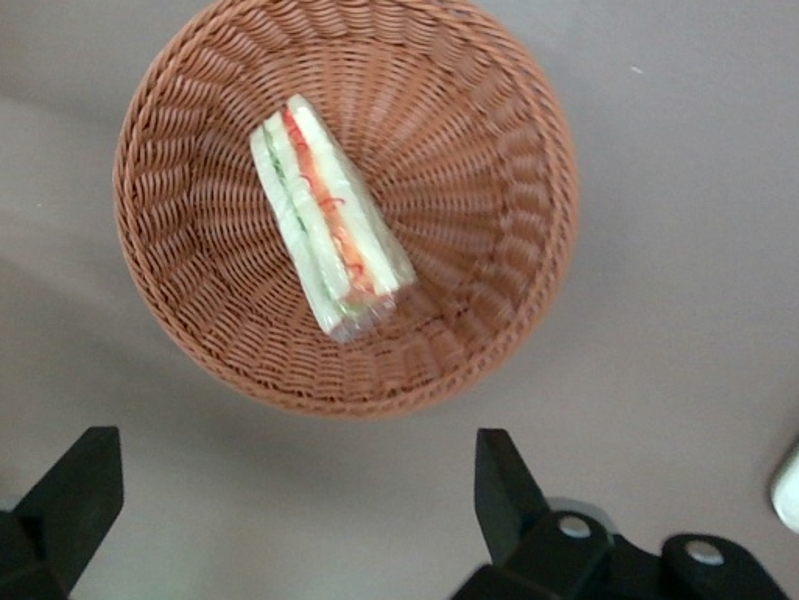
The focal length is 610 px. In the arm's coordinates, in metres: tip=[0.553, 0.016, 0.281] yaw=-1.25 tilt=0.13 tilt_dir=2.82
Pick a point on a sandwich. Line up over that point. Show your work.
Sandwich: at (329, 222)
Going straight down, the gripper lands at: (348, 255)
Error right in the image ≈ -0.012 m
Error up in the image ≈ 0.015 m
Image right, in the arm's axes = (cos(yaw), sin(yaw)) = (cos(-1.25), sin(-1.25)) = (0.315, -0.949)
Image up, in the arm's axes = (-sin(yaw), cos(yaw)) = (0.949, 0.315)
Move = error right × image right + error up × image up = -0.012 × (0.315, -0.949) + 0.015 × (0.949, 0.315) = (0.010, 0.016) m
New position = tip + move = (0.553, 0.016) + (0.010, 0.016) = (0.563, 0.032) m
Length of the move = √(0.010² + 0.016²) = 0.019 m
Lined up before moving (within 0.02 m)? 0.019 < 0.02, so yes
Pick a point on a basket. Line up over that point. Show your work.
Basket: at (499, 175)
Going straight down, the gripper lands at: (348, 255)
Error right in the image ≈ 0.095 m
Error up in the image ≈ 0.027 m
Image right, in the arm's axes = (cos(yaw), sin(yaw)) = (cos(-1.25), sin(-1.25)) = (0.315, -0.949)
Image up, in the arm's axes = (-sin(yaw), cos(yaw)) = (0.949, 0.315)
Move = error right × image right + error up × image up = 0.095 × (0.315, -0.949) + 0.027 × (0.949, 0.315) = (0.056, -0.082) m
New position = tip + move = (0.553, 0.016) + (0.056, -0.082) = (0.609, -0.066) m
Length of the move = √(0.056² + (-0.082)²) = 0.099 m
Lined up before moving (within 0.02 m)? 0.099 ≥ 0.02, so no
